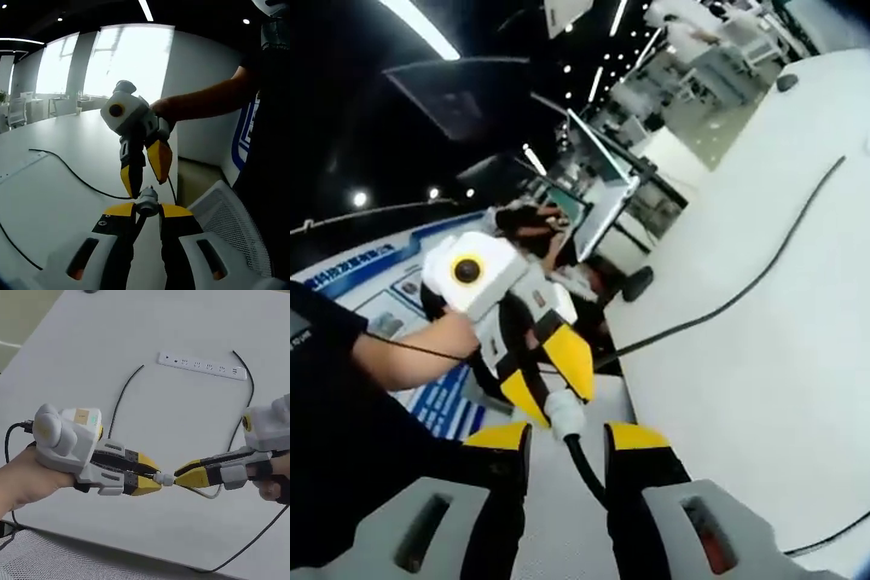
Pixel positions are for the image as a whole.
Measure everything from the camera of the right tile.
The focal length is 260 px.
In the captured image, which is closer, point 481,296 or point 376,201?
point 481,296

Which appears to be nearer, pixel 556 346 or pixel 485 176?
pixel 556 346

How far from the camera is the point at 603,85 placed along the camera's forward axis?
389.7 centimetres

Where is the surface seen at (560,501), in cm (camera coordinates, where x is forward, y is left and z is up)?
(23.2, 1.8, -25.8)

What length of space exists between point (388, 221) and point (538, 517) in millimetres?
2752

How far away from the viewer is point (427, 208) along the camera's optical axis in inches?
104.88

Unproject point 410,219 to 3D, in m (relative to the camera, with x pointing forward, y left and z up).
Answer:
(2.330, 1.879, 0.822)

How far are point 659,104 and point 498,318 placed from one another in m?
5.711

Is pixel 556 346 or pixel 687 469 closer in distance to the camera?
pixel 556 346

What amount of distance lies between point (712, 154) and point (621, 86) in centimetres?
304.4

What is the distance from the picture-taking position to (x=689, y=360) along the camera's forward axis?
0.331 metres

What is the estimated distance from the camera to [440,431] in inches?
41.99

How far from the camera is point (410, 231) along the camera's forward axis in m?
2.214

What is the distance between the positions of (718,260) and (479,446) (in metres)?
0.441

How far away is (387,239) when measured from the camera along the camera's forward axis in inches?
72.08

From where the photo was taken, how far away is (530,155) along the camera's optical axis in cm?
450.6

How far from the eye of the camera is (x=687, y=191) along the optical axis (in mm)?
1793
